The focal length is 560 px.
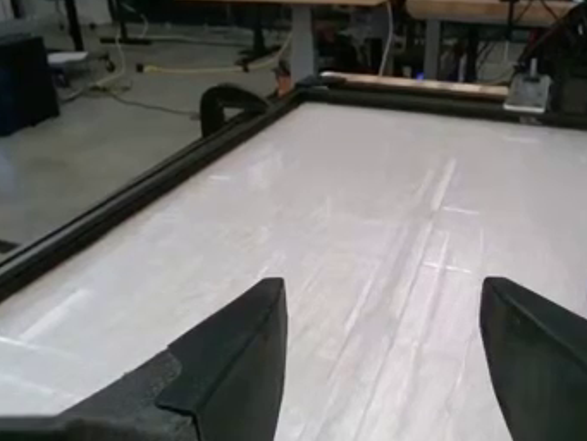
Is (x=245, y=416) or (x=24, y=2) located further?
(x=24, y=2)

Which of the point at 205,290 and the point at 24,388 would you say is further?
the point at 205,290

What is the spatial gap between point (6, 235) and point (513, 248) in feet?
5.737

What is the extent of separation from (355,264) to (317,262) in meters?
0.029

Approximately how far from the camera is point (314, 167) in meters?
0.597

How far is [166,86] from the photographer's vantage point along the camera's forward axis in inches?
132.48

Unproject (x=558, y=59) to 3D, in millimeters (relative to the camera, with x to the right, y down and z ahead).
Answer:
(332, -202, 669)

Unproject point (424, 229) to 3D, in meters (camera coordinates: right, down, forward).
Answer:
(0.112, 0.008, 0.468)

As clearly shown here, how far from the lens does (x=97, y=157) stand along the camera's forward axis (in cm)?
237.2

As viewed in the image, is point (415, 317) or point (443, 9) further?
point (443, 9)

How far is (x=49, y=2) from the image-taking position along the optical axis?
11.807 feet

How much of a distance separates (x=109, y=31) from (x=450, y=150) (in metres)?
3.722

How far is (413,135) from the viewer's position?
0.676 m

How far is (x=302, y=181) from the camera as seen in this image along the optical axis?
0.566 metres

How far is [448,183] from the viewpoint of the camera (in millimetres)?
547

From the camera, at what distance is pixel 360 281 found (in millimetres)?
405

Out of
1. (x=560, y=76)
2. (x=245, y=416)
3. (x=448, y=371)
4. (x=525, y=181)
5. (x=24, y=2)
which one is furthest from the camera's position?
(x=24, y=2)

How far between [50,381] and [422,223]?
0.306 m

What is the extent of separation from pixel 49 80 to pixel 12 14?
1.980 feet

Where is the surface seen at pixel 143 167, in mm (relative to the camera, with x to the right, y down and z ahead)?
(-589, -209, 2251)

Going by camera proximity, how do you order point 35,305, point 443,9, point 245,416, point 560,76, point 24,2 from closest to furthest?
point 245,416, point 35,305, point 560,76, point 443,9, point 24,2

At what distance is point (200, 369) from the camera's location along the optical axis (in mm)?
70

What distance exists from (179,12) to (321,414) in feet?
12.957
